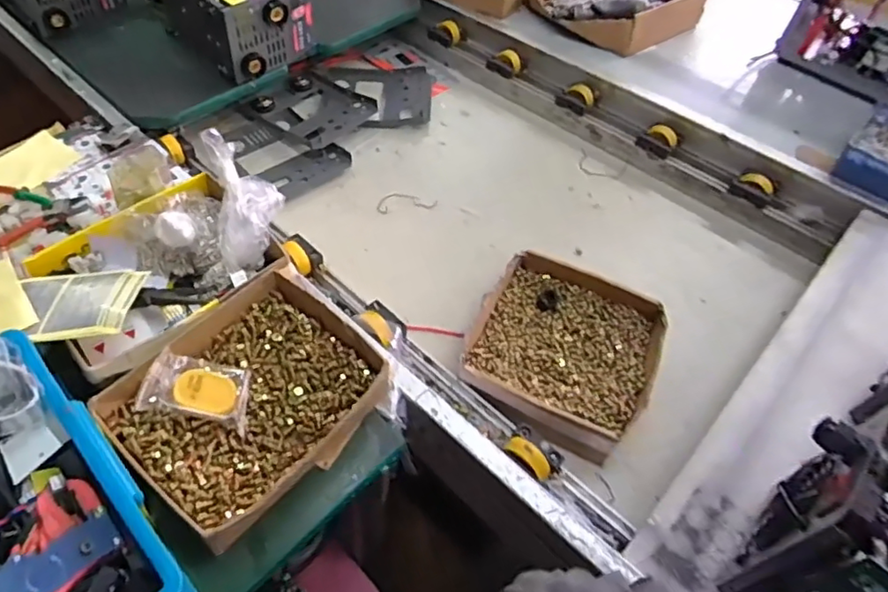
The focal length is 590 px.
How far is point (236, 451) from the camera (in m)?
0.514
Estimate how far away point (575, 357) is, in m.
0.654
